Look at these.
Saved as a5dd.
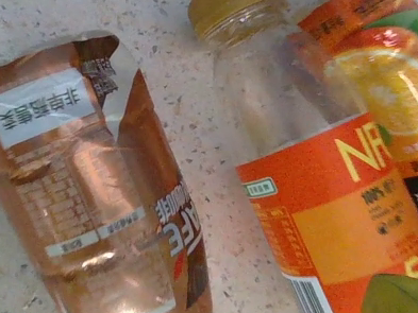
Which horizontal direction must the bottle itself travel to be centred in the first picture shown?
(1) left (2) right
1
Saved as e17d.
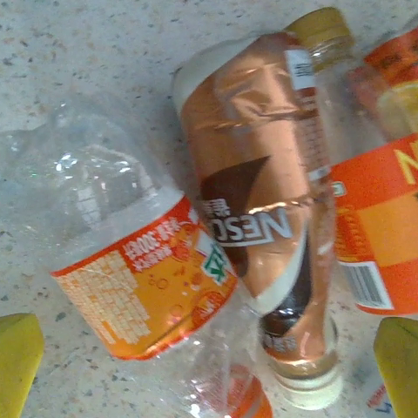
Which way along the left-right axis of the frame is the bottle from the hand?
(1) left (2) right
1
